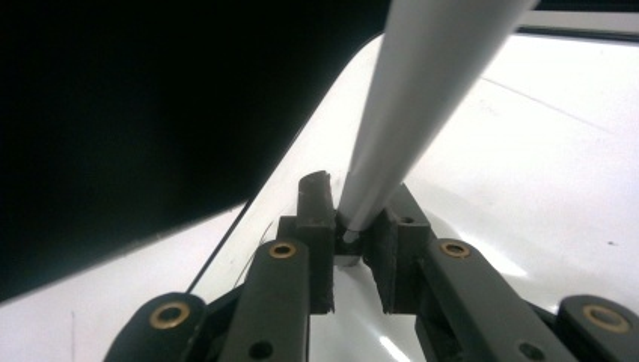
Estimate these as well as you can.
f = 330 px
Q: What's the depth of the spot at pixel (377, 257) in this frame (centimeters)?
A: 8.7 cm.
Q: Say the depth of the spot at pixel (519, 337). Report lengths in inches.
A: 1.9 in.
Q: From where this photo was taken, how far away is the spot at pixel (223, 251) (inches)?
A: 6.7 in.
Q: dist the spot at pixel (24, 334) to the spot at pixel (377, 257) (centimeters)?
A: 35.5 cm.
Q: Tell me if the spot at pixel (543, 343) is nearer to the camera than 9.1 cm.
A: Yep.
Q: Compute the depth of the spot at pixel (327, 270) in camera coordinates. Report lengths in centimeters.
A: 7.8 cm.
